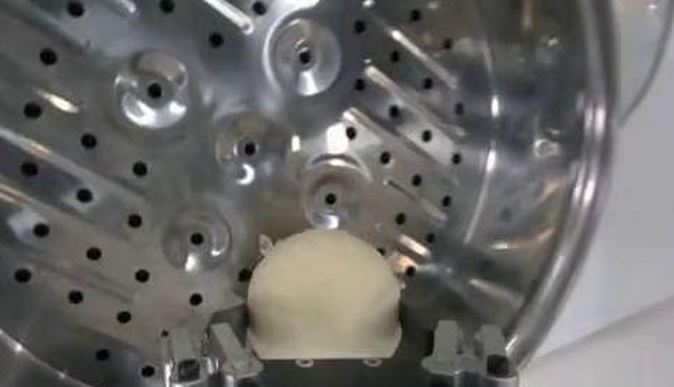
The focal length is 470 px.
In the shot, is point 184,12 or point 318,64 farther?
point 318,64

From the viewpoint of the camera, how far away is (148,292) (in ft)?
0.739

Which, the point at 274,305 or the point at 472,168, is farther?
the point at 472,168

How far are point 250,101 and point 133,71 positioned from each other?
0.053m

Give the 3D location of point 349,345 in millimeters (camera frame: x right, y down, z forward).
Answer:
(6, 75, 232)

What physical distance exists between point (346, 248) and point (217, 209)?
2.67 inches

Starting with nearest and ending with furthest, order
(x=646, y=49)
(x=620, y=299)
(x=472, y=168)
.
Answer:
(x=472, y=168)
(x=646, y=49)
(x=620, y=299)

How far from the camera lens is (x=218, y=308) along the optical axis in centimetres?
24.3

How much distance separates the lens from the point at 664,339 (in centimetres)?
55.7

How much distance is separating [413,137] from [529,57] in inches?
2.63

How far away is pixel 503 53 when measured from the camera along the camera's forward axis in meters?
0.250

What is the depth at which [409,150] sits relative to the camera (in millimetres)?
258

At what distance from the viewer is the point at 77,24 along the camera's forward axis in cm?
18.9

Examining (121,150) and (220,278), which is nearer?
(121,150)

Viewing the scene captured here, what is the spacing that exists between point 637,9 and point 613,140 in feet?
1.197

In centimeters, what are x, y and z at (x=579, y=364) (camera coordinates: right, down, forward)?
(27.3, 19.5, 54.1)

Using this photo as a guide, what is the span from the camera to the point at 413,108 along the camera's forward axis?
0.835 feet

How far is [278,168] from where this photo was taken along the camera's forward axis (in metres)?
0.235

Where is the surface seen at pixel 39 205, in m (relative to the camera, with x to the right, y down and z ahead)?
(-0.132, 0.005, 0.198)

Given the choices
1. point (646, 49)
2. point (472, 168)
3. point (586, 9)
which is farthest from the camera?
point (646, 49)

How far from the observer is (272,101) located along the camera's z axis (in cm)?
22.7

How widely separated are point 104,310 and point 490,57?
23.8 centimetres
